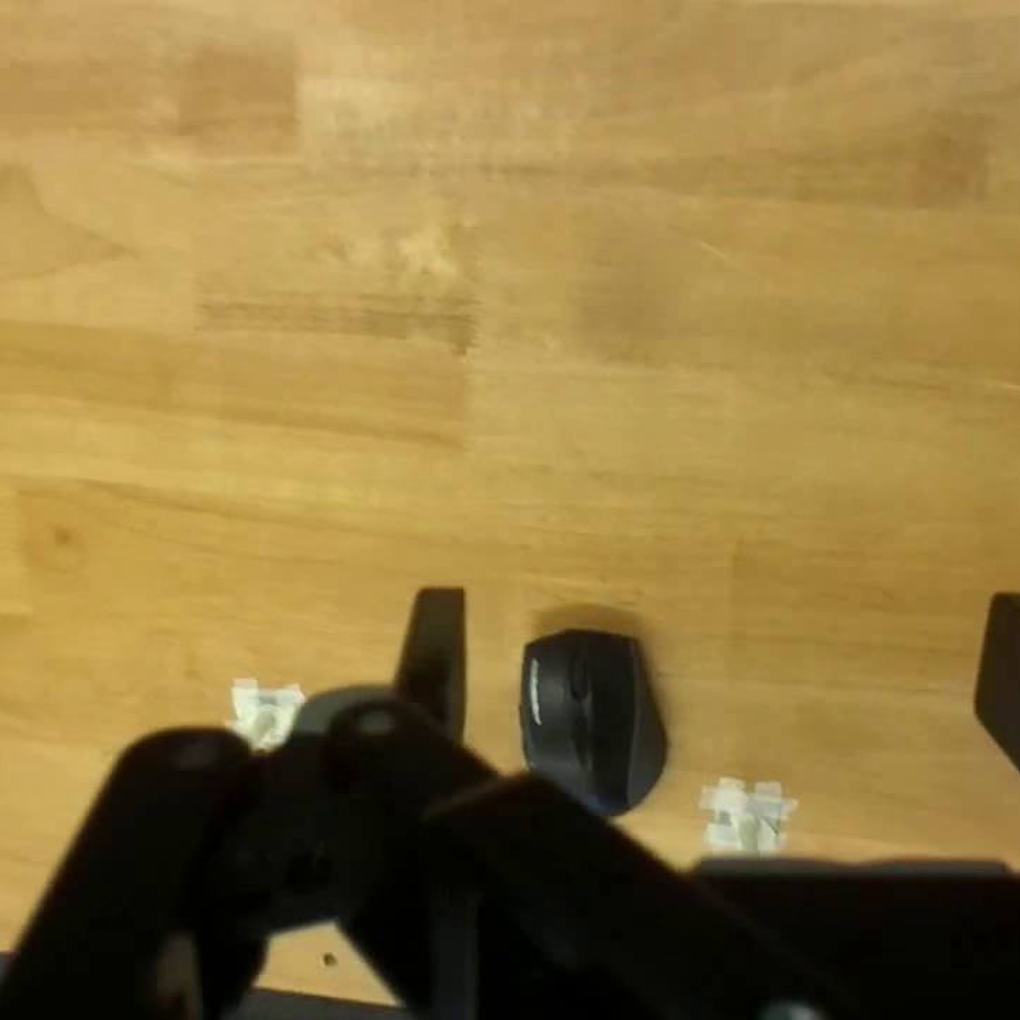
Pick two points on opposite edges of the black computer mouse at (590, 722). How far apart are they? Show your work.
Real span ≈ 6.7 cm
Edges: (523, 742), (654, 704)
Span in pixels = sqrt((654 - 523)^2 + (742 - 704)^2) = 136 px
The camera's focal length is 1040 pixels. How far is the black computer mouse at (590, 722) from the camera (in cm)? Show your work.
Distance = focal length * real span / span in pixels = 1040 * 6.7 / 136 = 51.2 cm
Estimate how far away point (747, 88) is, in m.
0.437
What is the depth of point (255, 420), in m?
0.505
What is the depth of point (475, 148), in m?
0.457
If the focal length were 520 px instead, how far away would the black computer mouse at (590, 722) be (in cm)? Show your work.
Distance = focal length * real span / span in pixels = 520 * 6.7 / 136 = 25.6 cm
